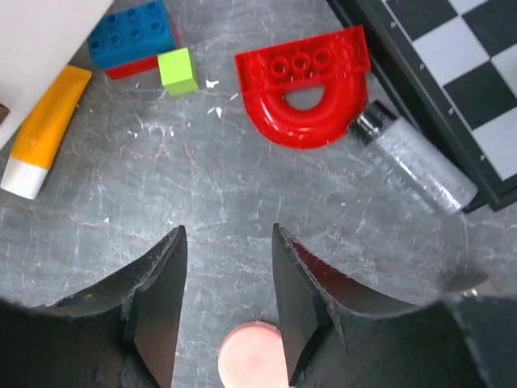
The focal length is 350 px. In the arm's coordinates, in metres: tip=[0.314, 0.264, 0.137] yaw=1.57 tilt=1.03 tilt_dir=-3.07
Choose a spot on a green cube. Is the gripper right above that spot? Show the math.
Green cube: pixel (178, 71)
Going straight down, the gripper lands at: (249, 238)
Gap right in the picture ≈ -0.050 m
Gap up in the picture ≈ 0.126 m
Picture right, in the arm's axes = (cos(yaw), sin(yaw)) = (cos(1.57), sin(1.57)) = (0.001, 1.000)
Picture up, in the arm's axes = (-sin(yaw), cos(yaw)) = (-1.000, 0.001)
Move = gap right * picture right + gap up * picture up = -0.050 * (0.001, 1.000) + 0.126 * (-1.000, 0.001) = (-0.126, -0.050) m
Target = tip + move = (0.314, 0.264) + (-0.126, -0.050) = (0.188, 0.214) m
Length of the move = sqrt((-0.126)^2 + (-0.050)^2) = 0.136 m
Lined up (within 0.02 m)? 0.136 >= 0.02, so no
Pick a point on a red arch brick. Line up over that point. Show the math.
Red arch brick: pixel (304, 85)
Going straight down, the gripper lands at: (249, 238)
Gap right in the picture ≈ 0.044 m
Gap up in the picture ≈ 0.113 m
Picture right, in the arm's axes = (cos(yaw), sin(yaw)) = (cos(1.57), sin(1.57)) = (0.001, 1.000)
Picture up, in the arm's axes = (-sin(yaw), cos(yaw)) = (-1.000, 0.001)
Move = gap right * picture right + gap up * picture up = 0.044 * (0.001, 1.000) + 0.113 * (-1.000, 0.001) = (-0.113, 0.044) m
Target = tip + move = (0.314, 0.264) + (-0.113, 0.044) = (0.201, 0.308) m
Length of the move = sqrt((-0.113)^2 + 0.044^2) = 0.121 m
Already lined up (within 0.02 m)? 0.121 >= 0.02, so no
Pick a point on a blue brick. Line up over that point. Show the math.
Blue brick: pixel (134, 32)
Going straight down, the gripper lands at: (249, 238)
Gap right in the picture ≈ -0.080 m
Gap up in the picture ≈ 0.151 m
Picture right, in the arm's axes = (cos(yaw), sin(yaw)) = (cos(1.57), sin(1.57)) = (0.001, 1.000)
Picture up, in the arm's axes = (-sin(yaw), cos(yaw)) = (-1.000, 0.001)
Move = gap right * picture right + gap up * picture up = -0.080 * (0.001, 1.000) + 0.151 * (-1.000, 0.001) = (-0.151, -0.080) m
Target = tip + move = (0.314, 0.264) + (-0.151, -0.080) = (0.163, 0.184) m
Length of the move = sqrt((-0.151)^2 + (-0.080)^2) = 0.171 m
Already lined up (within 0.02 m)? 0.171 >= 0.02, so no
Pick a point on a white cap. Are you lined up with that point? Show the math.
White cap: pixel (24, 178)
Going straight down, the gripper lands at: (249, 238)
Gap right in the picture ≈ -0.180 m
Gap up in the picture ≈ 0.049 m
Picture right, in the arm's axes = (cos(yaw), sin(yaw)) = (cos(1.57), sin(1.57)) = (0.001, 1.000)
Picture up, in the arm's axes = (-sin(yaw), cos(yaw)) = (-1.000, 0.001)
Move = gap right * picture right + gap up * picture up = -0.180 * (0.001, 1.000) + 0.049 * (-1.000, 0.001) = (-0.049, -0.180) m
Target = tip + move = (0.314, 0.264) + (-0.049, -0.180) = (0.265, 0.084) m
Length of the move = sqrt((-0.049)^2 + (-0.180)^2) = 0.187 m
Lined up (within 0.02 m)? 0.187 >= 0.02, so no
